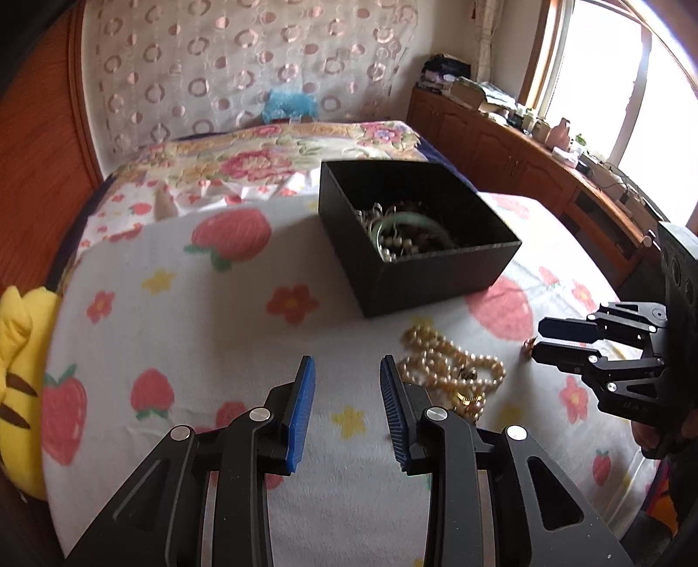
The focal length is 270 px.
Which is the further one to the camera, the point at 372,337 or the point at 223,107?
the point at 223,107

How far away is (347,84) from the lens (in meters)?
1.485

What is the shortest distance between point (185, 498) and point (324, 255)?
0.634ft

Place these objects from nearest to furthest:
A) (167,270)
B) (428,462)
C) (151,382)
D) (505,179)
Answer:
(428,462) < (151,382) < (167,270) < (505,179)

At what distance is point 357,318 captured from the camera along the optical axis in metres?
0.183

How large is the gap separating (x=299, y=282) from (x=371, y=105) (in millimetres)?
2065

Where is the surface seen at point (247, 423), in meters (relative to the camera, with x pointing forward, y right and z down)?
(0.070, -0.031, 0.038)

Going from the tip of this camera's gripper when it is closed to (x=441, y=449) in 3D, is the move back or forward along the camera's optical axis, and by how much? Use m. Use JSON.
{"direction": "back", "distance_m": 0.069}

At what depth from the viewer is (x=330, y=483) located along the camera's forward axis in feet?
0.385

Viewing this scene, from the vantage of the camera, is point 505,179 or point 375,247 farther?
point 505,179

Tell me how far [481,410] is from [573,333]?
0.340ft

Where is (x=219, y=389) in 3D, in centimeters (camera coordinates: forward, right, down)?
(14.0, -7.7, 5.5)

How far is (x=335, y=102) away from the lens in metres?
1.580

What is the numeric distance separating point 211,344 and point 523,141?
5.146ft

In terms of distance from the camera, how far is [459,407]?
14.2cm

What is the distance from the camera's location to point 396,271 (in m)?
0.147

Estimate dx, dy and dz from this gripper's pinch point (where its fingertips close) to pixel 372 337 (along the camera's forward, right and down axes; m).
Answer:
(0.045, 0.016, -0.008)

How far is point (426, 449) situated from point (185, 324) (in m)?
0.168

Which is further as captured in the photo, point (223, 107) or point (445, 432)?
point (223, 107)

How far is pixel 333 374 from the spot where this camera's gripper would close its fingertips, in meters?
0.030

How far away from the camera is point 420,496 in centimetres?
11.5

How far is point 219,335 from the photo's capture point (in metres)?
0.161

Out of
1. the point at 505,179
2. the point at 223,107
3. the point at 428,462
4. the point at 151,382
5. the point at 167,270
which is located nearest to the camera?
the point at 428,462

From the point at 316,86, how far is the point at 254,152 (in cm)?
107.1

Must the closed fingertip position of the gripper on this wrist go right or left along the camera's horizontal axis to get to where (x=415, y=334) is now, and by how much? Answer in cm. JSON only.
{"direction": "right", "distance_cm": 4.5}

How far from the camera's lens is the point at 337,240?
209mm

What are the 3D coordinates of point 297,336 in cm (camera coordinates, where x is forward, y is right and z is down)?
(16.9, -3.3, 2.6)
